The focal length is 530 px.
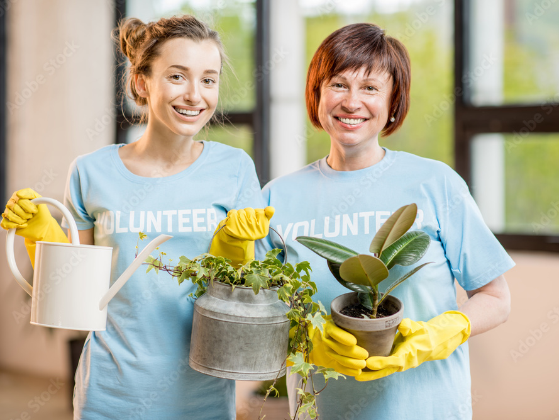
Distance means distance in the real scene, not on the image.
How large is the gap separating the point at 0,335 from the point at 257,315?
9.94 feet

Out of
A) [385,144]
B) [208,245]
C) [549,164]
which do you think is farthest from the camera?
[385,144]

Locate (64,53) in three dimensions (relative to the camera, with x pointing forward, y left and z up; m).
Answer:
(3.07, 1.23, 0.89)

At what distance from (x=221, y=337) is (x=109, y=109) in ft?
8.22

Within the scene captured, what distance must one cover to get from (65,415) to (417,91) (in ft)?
7.70

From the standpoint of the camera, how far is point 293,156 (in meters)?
2.87

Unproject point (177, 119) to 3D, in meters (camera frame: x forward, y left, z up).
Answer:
(1.10, 0.21, 0.18)

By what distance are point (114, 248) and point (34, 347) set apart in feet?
8.27

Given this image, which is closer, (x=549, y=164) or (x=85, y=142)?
(x=549, y=164)

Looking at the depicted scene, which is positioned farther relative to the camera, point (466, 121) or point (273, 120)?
point (273, 120)

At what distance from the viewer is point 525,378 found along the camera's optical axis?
211 cm

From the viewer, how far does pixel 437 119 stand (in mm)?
2485

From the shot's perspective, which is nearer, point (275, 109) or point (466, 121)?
point (466, 121)

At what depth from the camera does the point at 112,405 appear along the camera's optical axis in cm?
109

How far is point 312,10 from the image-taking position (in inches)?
109

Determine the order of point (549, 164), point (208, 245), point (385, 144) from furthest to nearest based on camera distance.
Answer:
point (385, 144), point (549, 164), point (208, 245)

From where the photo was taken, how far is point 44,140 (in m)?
3.18

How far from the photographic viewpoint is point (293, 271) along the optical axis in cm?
94

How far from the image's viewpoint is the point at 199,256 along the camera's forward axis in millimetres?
980

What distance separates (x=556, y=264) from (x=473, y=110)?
748 millimetres

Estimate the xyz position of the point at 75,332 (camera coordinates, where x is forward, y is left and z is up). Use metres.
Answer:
(2.91, 1.10, -0.66)

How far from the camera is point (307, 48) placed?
2.80m

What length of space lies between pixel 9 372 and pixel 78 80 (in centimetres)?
183
